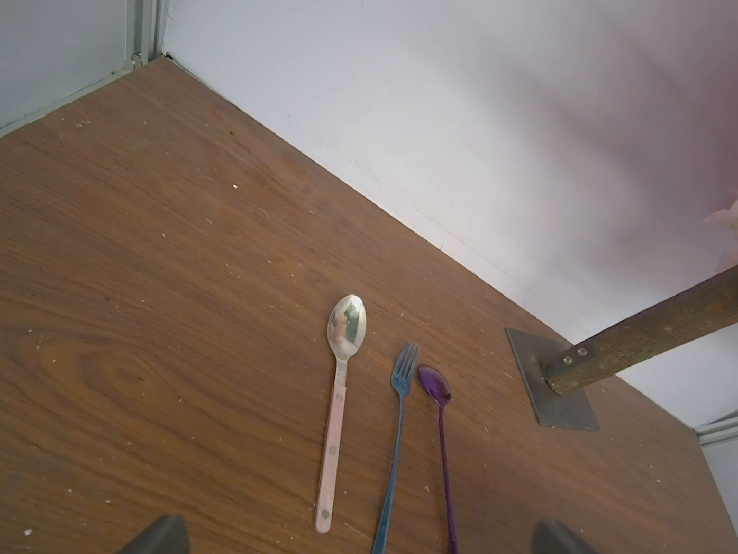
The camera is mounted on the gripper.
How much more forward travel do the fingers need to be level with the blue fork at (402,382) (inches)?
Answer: 10.5 in
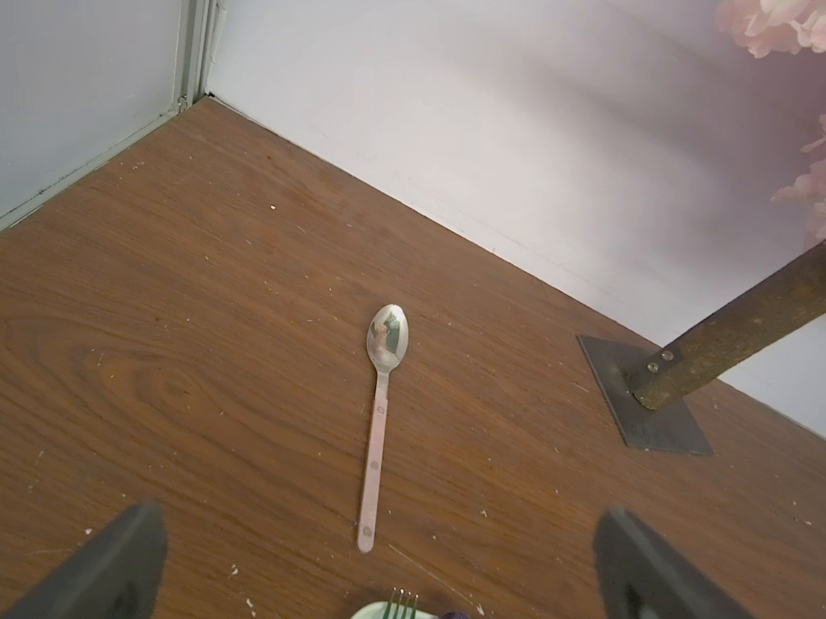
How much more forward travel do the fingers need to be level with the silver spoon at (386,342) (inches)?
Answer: 11.4 in
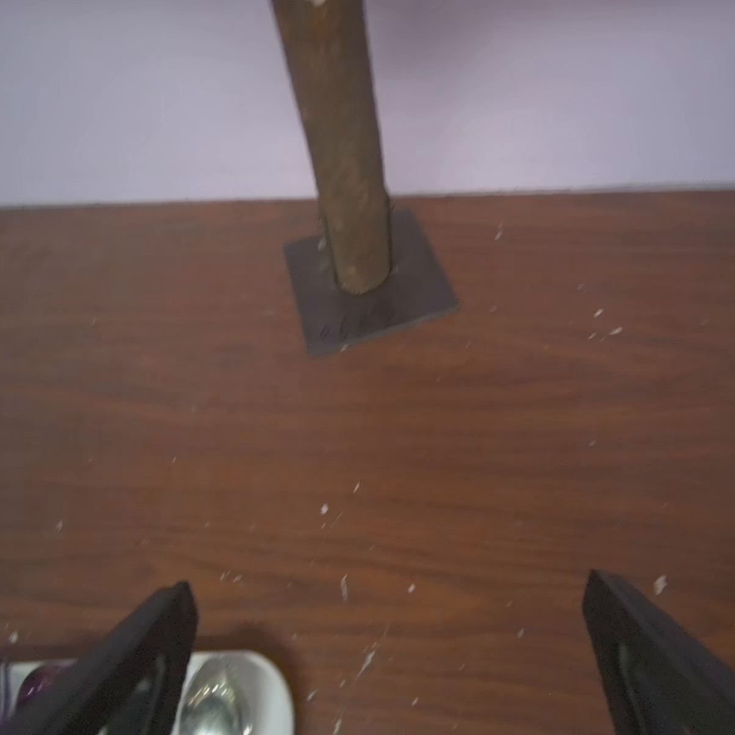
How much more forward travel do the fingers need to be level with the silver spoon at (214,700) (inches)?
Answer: 3.0 in
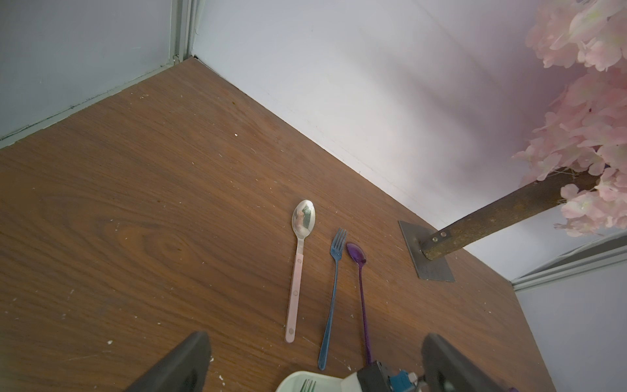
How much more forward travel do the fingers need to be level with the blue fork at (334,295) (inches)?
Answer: 8.0 in
